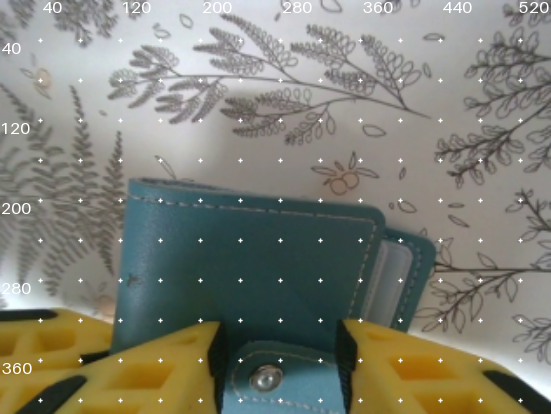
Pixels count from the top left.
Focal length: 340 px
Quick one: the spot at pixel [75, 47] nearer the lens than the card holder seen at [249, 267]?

nope

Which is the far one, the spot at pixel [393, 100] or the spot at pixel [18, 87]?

the spot at pixel [18, 87]

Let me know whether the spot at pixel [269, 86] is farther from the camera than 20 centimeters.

nope

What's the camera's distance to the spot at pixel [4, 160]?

15.6 centimeters

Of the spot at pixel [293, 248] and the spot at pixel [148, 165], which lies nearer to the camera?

the spot at pixel [293, 248]

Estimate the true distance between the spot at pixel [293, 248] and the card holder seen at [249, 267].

1.2 centimeters

